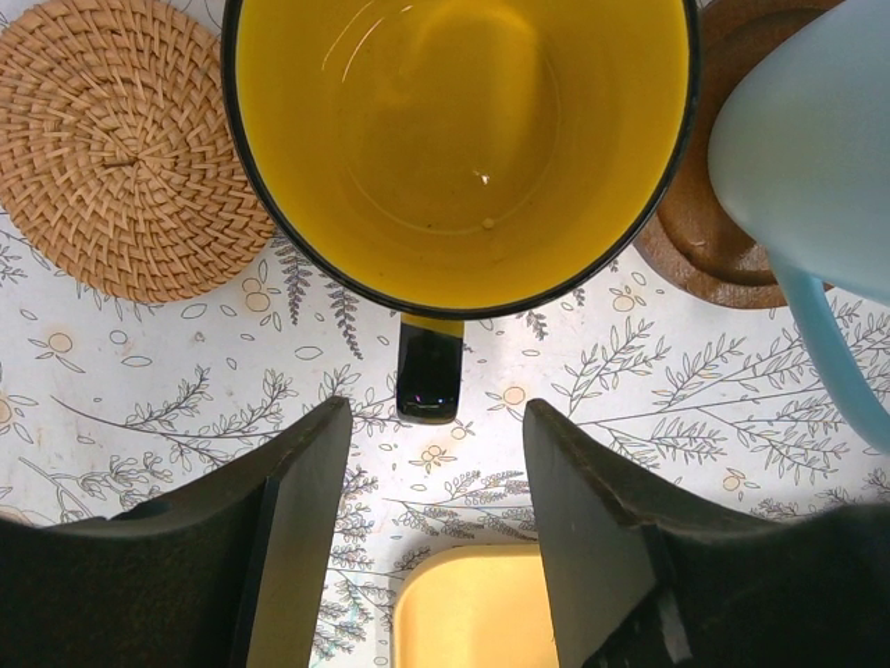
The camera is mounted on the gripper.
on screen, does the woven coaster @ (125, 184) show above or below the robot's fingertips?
Above.

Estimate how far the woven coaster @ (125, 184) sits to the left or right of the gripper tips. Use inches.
Left 4.2 inches.

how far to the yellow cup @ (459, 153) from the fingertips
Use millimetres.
81 millimetres.

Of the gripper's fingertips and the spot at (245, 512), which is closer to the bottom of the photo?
The spot at (245, 512).

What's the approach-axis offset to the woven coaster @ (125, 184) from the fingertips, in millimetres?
77 millimetres.

